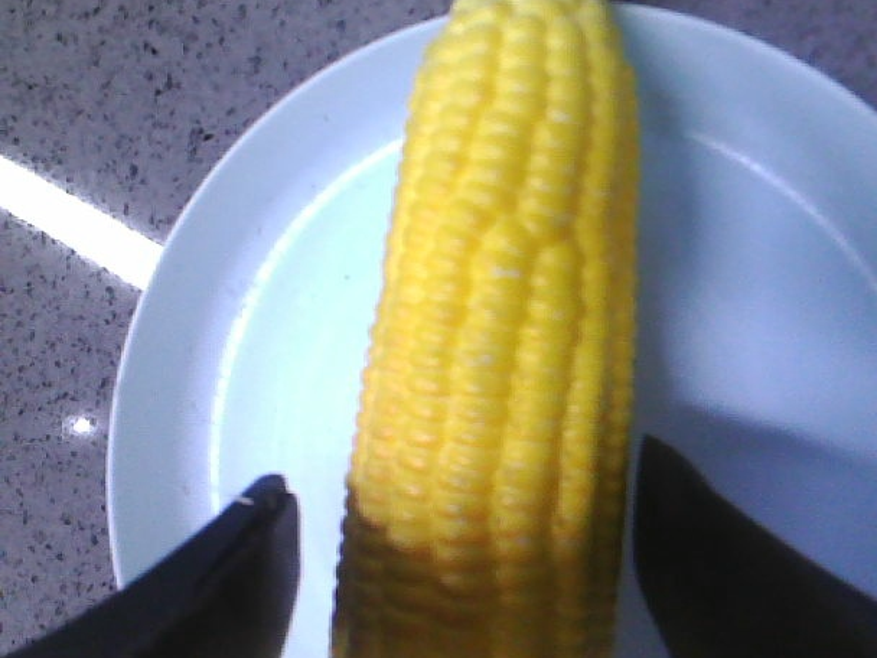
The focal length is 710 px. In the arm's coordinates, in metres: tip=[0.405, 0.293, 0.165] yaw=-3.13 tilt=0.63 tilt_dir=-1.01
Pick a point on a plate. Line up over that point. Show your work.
Plate: at (781, 336)
Where the gripper would land: (475, 521)
Gap right in the picture ≈ 0.050 m
Gap up in the picture ≈ 0.031 m
Picture right, in the arm's axes = (cos(yaw), sin(yaw)) = (cos(-3.13), sin(-3.13)) = (-1.000, -0.012)
Picture up, in the arm's axes = (-sin(yaw), cos(yaw)) = (0.012, -1.000)
Move = gap right × picture right + gap up × picture up = 0.050 × (-1.000, -0.012) + 0.031 × (0.012, -1.000) = (-0.050, -0.032) m
Goal = tip + move = (0.405, 0.293) + (-0.050, -0.032) = (0.355, 0.261) m
Distance to move = √((-0.050)² + (-0.032)²) = 0.059 m
Already lined up (within 0.02 m)? 0.059 ≥ 0.02, so no
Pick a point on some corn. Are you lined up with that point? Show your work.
Corn: at (479, 570)
Where the gripper would land: (475, 521)
Gap right in the picture ≈ 0.007 m
Gap up in the picture ≈ -0.005 m
Picture right, in the arm's axes = (cos(yaw), sin(yaw)) = (cos(-3.13), sin(-3.13)) = (-1.000, -0.012)
Picture up, in the arm's axes = (-sin(yaw), cos(yaw)) = (0.012, -1.000)
Move = gap right × picture right + gap up × picture up = 0.007 × (-1.000, -0.012) + (-0.005) × (0.012, -1.000) = (-0.007, 0.005) m
Goal = tip + move = (0.405, 0.293) + (-0.007, 0.005) = (0.398, 0.298) m
Distance to move = √((-0.007)² + 0.005²) = 0.009 m
Lined up (within 0.02 m)? 0.009 < 0.02, so yes
